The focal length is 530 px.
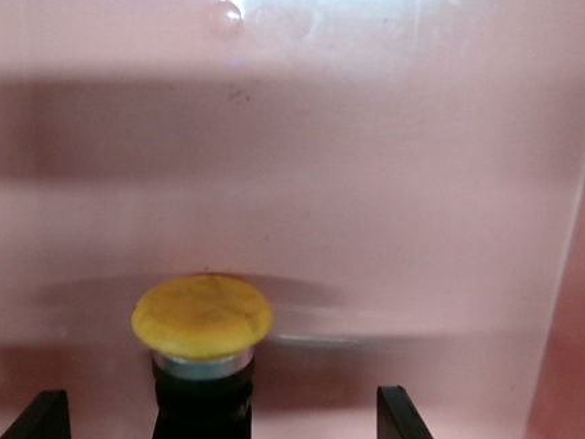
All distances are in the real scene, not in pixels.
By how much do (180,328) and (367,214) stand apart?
6.5 cm

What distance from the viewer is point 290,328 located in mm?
171

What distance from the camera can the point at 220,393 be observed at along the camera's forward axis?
0.139m

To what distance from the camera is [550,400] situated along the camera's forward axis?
17.6 centimetres

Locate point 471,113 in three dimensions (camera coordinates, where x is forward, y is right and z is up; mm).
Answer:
(153, 51, 30)

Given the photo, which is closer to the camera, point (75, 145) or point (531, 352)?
point (75, 145)

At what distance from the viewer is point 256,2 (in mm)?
140

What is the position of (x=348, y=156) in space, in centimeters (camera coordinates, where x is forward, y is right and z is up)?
(15.4, 1.6, 1.8)

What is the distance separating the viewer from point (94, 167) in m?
0.151

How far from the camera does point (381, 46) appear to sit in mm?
146

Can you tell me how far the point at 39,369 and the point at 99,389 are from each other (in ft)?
0.068

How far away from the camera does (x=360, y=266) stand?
165mm

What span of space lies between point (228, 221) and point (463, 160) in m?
0.072

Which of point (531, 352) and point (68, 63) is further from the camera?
point (531, 352)

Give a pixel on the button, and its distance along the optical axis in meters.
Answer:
[201, 407], 0.140 meters

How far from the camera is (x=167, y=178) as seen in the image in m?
0.153

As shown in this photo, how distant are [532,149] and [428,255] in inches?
1.70
